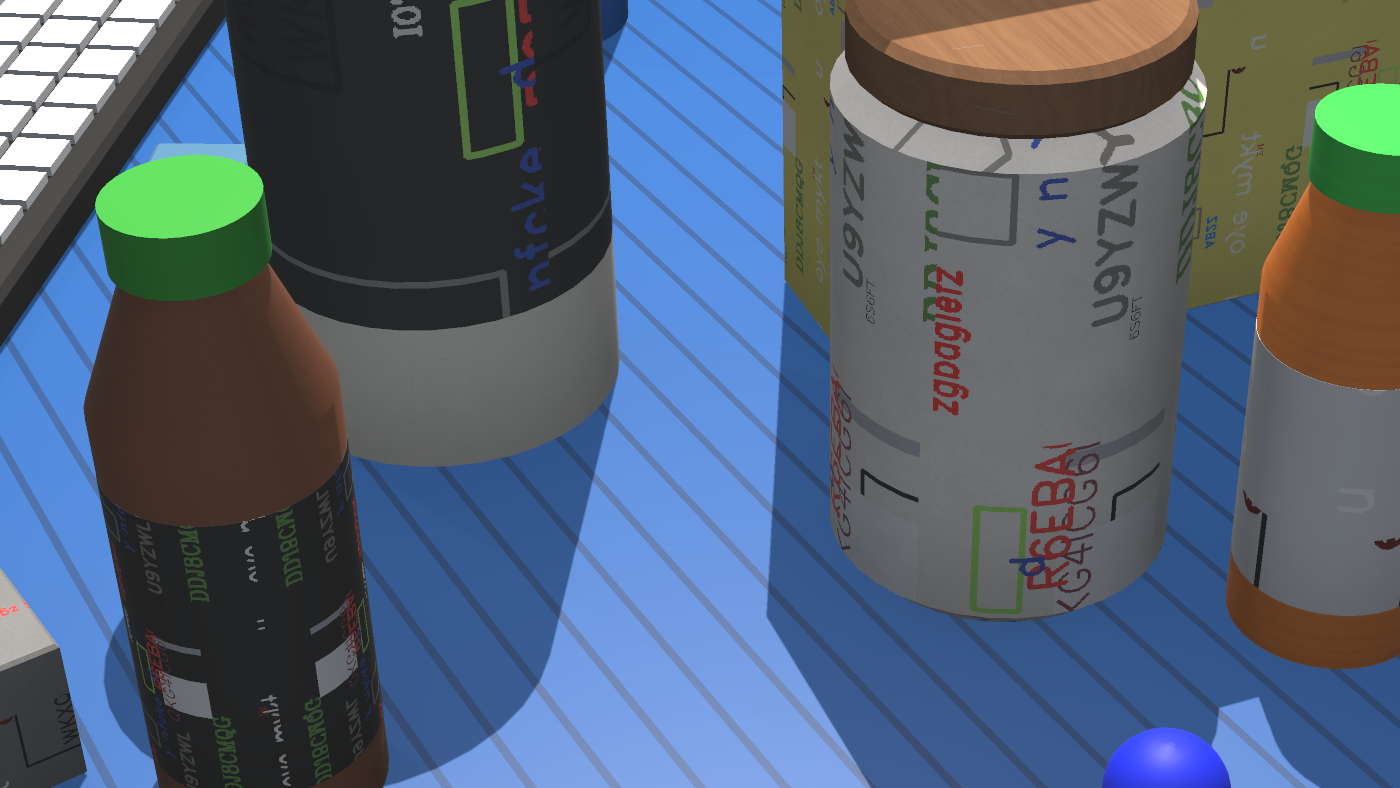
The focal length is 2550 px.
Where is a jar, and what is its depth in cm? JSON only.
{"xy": [1009, 294], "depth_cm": 51.6}
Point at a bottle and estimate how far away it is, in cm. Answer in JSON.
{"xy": [229, 494], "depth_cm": 46.7}
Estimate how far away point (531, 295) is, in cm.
60.9
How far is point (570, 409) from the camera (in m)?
0.635
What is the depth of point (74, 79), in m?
0.768
